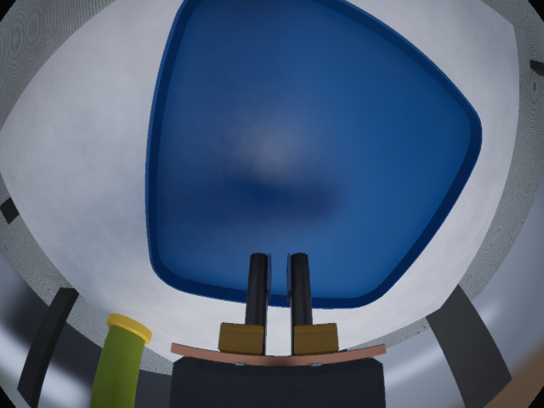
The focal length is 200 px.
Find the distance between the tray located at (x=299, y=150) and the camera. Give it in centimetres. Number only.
12.8
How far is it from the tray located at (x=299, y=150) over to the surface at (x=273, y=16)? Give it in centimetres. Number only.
8.8
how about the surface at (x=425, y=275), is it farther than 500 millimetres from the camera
no
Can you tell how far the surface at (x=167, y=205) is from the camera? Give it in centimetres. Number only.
14.1
